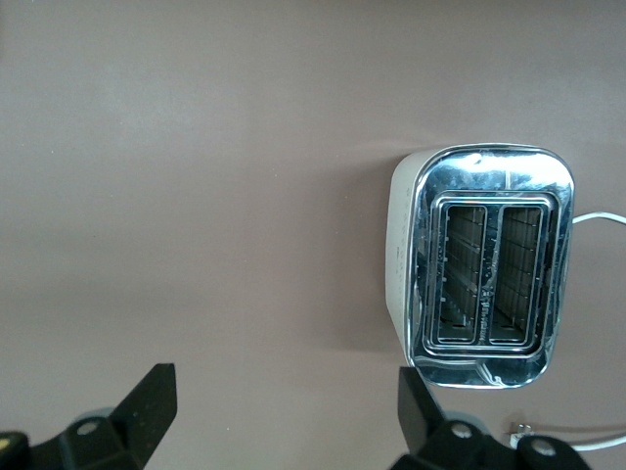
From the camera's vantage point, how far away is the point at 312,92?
1.698 feet

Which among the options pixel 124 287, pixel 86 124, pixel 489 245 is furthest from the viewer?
pixel 124 287

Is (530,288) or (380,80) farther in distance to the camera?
(380,80)

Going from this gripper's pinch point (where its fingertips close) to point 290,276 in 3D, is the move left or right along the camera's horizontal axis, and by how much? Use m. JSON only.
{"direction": "left", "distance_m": 0.027}

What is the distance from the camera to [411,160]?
45.2 centimetres

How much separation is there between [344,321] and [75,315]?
1.388 ft

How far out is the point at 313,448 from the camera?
2.031 ft

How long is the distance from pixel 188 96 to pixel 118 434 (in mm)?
500

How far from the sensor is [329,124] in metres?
0.52

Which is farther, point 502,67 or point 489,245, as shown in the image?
point 502,67

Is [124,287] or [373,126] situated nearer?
[373,126]

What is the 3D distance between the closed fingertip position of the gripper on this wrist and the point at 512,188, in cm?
28.9

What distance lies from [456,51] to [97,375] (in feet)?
2.39

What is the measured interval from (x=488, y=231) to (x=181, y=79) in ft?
1.45

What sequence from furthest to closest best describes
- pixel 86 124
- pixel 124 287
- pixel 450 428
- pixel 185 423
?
1. pixel 185 423
2. pixel 124 287
3. pixel 86 124
4. pixel 450 428

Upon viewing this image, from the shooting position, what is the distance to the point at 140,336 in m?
0.59

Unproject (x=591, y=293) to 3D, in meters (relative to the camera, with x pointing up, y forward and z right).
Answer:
(-0.084, 0.553, 0.407)

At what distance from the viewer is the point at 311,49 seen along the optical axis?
508 mm

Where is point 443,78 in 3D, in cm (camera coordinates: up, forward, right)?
(21.3, 50.8, 17.3)

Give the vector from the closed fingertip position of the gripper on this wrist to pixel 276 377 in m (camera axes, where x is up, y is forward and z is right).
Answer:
(-0.163, 0.434, -0.051)

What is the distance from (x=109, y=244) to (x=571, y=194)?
59.5 cm

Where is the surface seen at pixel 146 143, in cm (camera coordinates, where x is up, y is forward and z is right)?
(13.3, 53.9, -24.2)

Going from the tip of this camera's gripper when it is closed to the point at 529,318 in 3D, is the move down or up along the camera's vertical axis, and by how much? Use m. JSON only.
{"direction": "down", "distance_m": 0.023}

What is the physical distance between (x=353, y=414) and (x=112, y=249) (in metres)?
0.46

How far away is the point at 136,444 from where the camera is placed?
11.8cm

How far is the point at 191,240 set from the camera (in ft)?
1.85

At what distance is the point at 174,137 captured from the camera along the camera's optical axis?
53.6 centimetres
